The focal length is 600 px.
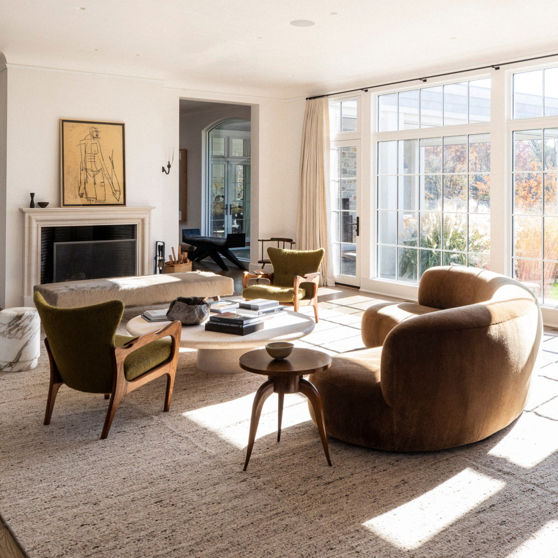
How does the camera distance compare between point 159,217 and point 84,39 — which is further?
point 159,217

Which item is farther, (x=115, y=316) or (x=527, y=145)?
(x=527, y=145)

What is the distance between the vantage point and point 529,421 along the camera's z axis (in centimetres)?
366

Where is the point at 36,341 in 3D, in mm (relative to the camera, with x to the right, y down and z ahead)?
(-1958, 504, 4867)

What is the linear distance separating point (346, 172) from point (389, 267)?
1.59 m

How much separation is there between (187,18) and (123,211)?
3028 mm

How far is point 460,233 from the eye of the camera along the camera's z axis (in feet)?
24.0

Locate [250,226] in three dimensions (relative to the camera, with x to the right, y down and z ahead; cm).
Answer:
(-45, -84, 966)

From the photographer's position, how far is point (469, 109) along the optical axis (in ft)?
23.1

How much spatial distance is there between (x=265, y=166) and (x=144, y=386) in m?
5.83

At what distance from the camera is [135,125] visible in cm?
796

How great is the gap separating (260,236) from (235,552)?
749cm

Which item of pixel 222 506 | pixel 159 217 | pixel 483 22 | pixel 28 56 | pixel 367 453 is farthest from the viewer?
pixel 159 217

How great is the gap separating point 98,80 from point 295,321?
15.9ft

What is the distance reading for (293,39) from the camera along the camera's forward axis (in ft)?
20.3

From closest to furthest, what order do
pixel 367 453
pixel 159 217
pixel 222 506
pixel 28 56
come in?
pixel 222 506 → pixel 367 453 → pixel 28 56 → pixel 159 217

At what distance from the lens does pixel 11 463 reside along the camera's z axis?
10.1ft

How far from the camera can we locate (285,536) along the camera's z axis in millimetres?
2424

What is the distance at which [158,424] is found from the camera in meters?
3.63

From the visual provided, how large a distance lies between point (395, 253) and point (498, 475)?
5432 millimetres

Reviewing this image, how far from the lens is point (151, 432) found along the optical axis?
138 inches

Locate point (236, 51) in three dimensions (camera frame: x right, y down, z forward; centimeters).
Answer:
(-48, -256, 679)

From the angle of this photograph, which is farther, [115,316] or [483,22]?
[483,22]
